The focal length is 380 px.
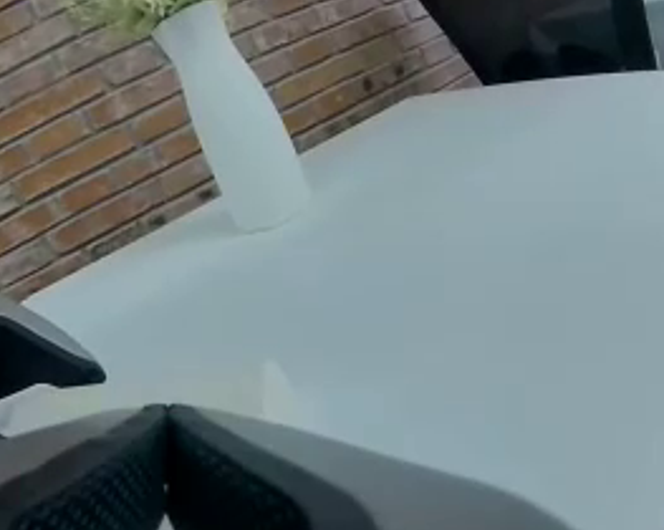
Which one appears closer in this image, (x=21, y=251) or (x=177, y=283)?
(x=177, y=283)

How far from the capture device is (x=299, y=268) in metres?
0.315

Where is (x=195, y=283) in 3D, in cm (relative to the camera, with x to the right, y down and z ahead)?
(-12.5, 2.0, 34.5)

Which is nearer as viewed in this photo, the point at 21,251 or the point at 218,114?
the point at 218,114

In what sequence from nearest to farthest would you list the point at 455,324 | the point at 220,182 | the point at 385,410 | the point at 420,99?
1. the point at 385,410
2. the point at 455,324
3. the point at 220,182
4. the point at 420,99

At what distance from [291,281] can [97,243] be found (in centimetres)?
51.8

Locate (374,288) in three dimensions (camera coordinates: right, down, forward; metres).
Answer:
(0.028, 0.015, 0.263)

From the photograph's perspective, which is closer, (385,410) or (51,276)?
(385,410)

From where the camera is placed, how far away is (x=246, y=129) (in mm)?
362

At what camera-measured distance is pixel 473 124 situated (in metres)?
0.482

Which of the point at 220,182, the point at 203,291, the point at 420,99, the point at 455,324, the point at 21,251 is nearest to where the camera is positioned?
the point at 455,324

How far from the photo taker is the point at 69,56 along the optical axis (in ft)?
1.662

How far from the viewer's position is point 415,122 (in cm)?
58.2

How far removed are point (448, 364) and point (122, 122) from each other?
66.2 centimetres

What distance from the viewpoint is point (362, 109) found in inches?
34.64

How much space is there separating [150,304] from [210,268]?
0.229 feet

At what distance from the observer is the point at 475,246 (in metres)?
0.269

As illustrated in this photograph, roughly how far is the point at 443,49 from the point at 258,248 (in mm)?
912

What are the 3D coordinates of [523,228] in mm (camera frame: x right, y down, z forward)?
(130, -22, 269)

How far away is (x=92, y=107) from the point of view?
0.555 metres

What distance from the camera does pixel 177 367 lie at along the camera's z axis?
24.1 centimetres

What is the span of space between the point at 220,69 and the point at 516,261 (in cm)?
29.9

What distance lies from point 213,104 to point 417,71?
766 mm
